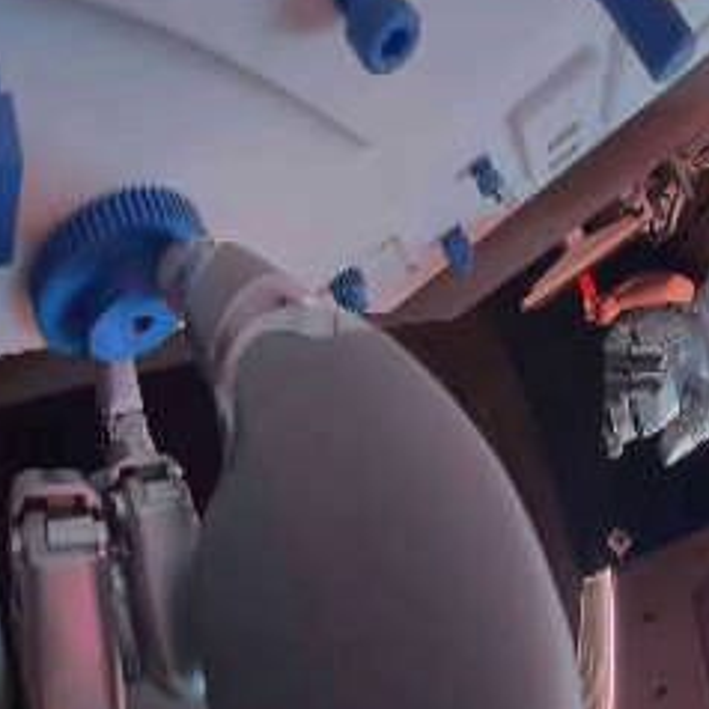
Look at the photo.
What's the distance to the blue gear at x=105, y=269 from the camera position? No need to be exact.
Answer:
The blue gear at x=105, y=269 is at a depth of 9 cm.
Which one is farther, camera-wise: the spot at pixel x=296, y=19 or the spot at pixel x=34, y=358?
Answer:
Seen from the camera, of the spot at pixel x=296, y=19 and the spot at pixel x=34, y=358 the further one is the spot at pixel x=34, y=358.
Measure the blue gear at x=105, y=269 to the spot at pixel x=332, y=168, straight line. No need to be exact.
Answer:
As the crow flies, the blue gear at x=105, y=269 to the spot at pixel x=332, y=168 is 9 cm.
How far off is the spot at pixel x=174, y=159 from the spot at pixel x=436, y=117? No need to be exact.
Answer:
Taking depth into account, the spot at pixel x=436, y=117 and the spot at pixel x=174, y=159 are 10 cm apart.
Give me the difference in range between the spot at pixel x=236, y=195 and the spot at pixel x=174, y=159, the first being farther. No need to be exact.
Answer:
The spot at pixel x=236, y=195 sits deeper in the scene than the spot at pixel x=174, y=159, by 3 cm.
